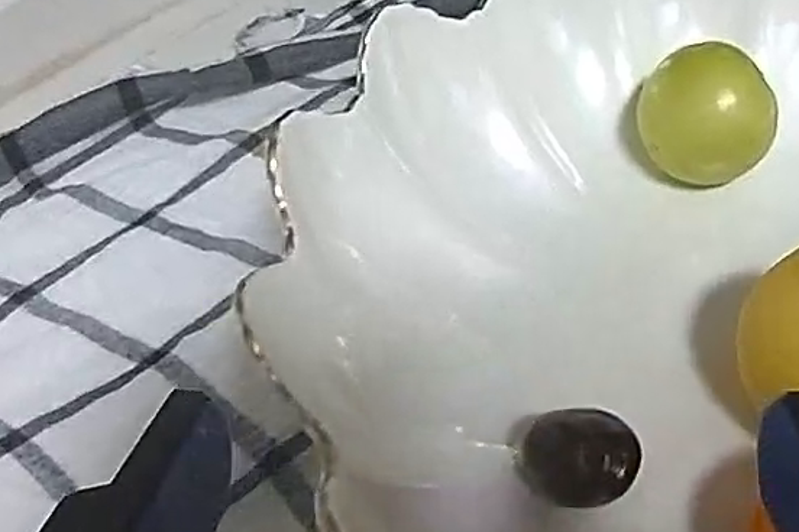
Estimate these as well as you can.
If we want the green fruit @ [705, 113] and the dark plum @ [579, 457] less likely to touch, which way should the dark plum @ [579, 457] be nudged sideways in the picture, left or right?
Left

Between the claim that the green fruit @ [705, 113] is further left than the dark plum @ [579, 457] and the claim that the dark plum @ [579, 457] is further left than the green fruit @ [705, 113], which is correct, the second claim or the first claim?
The second claim

